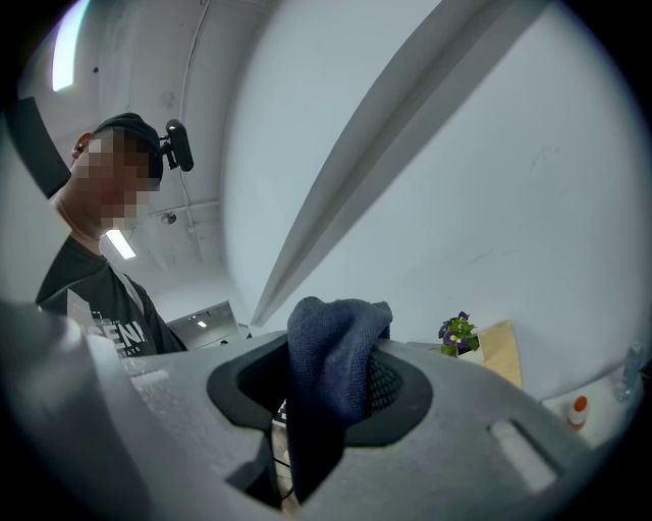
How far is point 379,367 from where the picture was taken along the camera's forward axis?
7.0 centimetres

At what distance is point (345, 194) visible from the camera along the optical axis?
0.618m

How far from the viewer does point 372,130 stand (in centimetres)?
41.2

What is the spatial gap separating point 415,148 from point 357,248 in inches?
17.04

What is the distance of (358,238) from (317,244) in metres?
0.272

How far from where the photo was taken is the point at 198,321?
5.073 metres

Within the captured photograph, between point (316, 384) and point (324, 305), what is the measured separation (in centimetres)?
5.3

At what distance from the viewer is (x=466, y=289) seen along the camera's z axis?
1.229ft

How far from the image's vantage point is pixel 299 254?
973 millimetres

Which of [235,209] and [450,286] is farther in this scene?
[235,209]

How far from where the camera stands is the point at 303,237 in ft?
2.749

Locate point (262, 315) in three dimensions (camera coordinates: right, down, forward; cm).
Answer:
(-99.3, 93.5, 226.3)

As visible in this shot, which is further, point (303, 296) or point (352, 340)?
point (303, 296)

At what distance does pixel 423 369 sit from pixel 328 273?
2.557 feet

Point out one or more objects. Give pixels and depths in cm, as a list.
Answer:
- cloth (331, 356): 8.6 cm

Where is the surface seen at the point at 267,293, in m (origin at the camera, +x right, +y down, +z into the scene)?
(-0.558, 0.353, 1.423)

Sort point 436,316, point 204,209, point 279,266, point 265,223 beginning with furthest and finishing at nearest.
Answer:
point 204,209
point 279,266
point 265,223
point 436,316

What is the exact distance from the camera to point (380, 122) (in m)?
0.392
